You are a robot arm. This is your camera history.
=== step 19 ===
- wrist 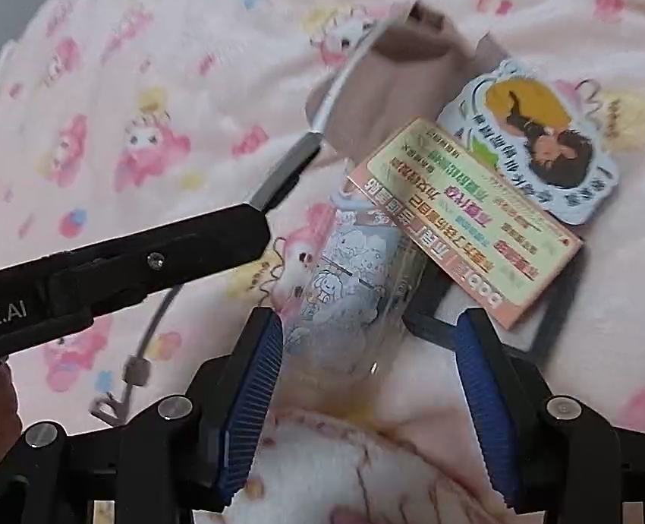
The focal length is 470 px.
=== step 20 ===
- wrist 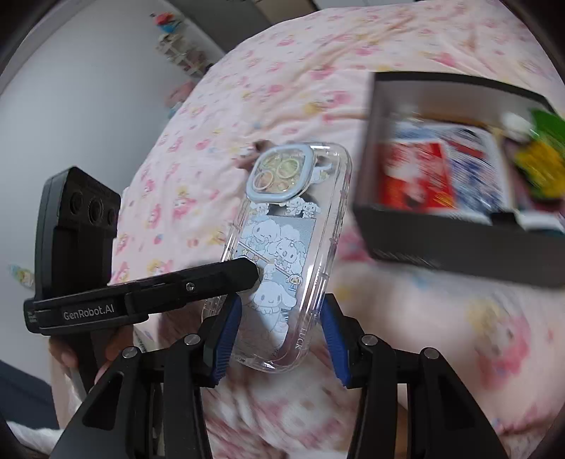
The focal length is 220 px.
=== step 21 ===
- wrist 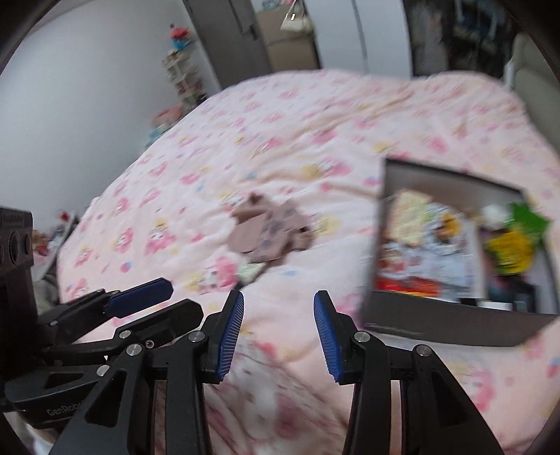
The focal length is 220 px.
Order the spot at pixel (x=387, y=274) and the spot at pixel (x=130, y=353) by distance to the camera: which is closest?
spot at pixel (x=130, y=353)

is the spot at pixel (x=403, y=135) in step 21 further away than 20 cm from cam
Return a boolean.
true

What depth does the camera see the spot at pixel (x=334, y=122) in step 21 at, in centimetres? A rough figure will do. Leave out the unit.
54

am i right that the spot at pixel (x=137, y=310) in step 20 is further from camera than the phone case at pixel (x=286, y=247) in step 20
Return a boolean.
false

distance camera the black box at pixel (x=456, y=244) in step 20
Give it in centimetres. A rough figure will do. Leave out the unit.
13

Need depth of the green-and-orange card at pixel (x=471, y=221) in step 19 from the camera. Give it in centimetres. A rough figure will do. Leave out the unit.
21

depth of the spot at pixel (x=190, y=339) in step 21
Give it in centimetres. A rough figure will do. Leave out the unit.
7

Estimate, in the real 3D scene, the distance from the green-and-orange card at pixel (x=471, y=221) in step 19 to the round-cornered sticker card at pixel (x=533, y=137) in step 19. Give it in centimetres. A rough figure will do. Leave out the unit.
5

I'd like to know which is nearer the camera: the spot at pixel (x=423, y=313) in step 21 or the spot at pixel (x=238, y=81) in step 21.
spot at pixel (x=423, y=313) in step 21

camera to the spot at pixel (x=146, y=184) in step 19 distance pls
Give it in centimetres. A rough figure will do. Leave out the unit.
36

